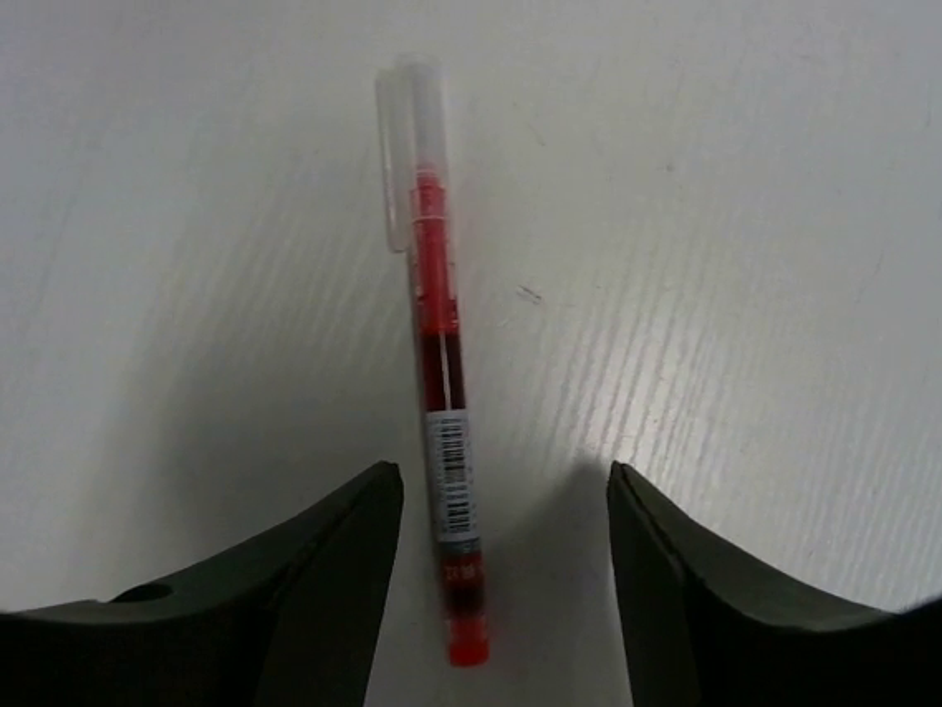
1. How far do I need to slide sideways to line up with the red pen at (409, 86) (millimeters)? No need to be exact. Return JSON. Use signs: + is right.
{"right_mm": -24}
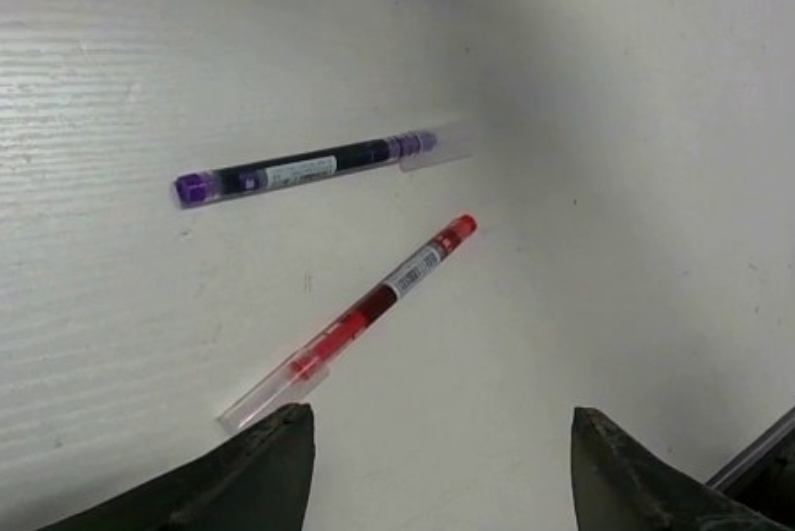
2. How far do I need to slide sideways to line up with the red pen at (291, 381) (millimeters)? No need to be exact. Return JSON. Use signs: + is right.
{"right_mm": -57}
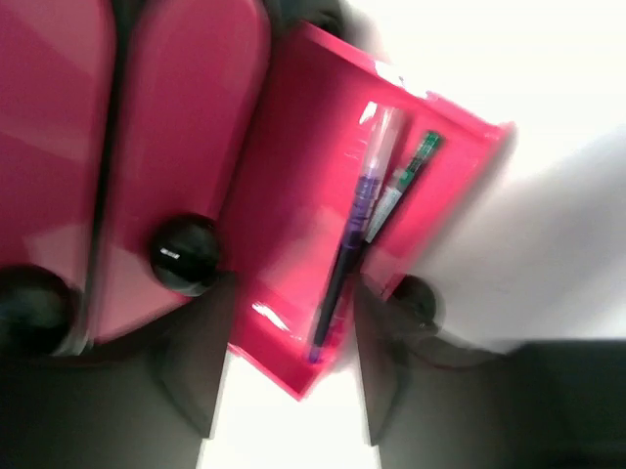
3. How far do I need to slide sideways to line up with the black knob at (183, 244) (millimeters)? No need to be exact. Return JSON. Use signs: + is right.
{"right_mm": -38}
